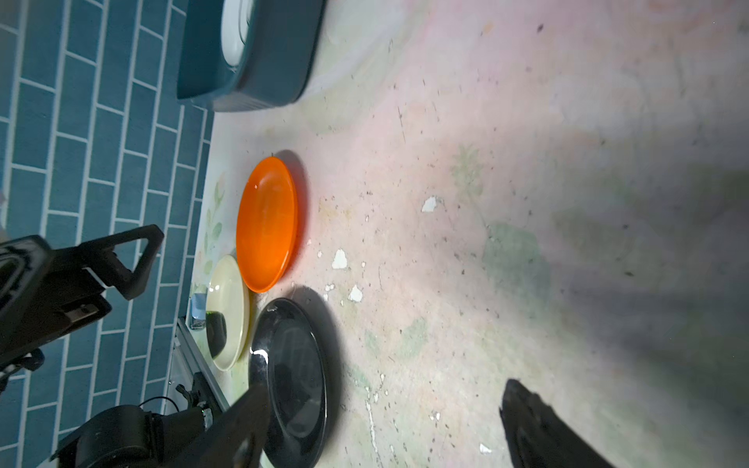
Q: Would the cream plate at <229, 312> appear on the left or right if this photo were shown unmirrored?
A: Left
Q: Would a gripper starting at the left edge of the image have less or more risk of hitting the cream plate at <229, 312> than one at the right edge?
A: More
